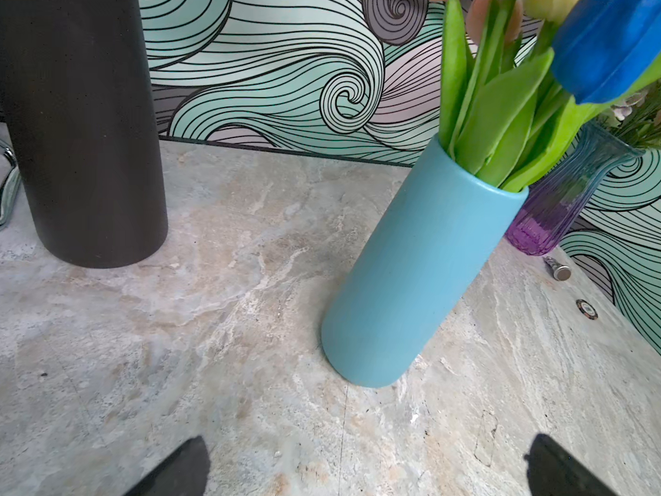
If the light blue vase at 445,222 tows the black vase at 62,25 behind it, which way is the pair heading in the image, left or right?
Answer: right
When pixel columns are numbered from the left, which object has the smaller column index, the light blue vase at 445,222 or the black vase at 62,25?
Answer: the black vase
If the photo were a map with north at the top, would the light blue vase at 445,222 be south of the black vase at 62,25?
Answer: yes
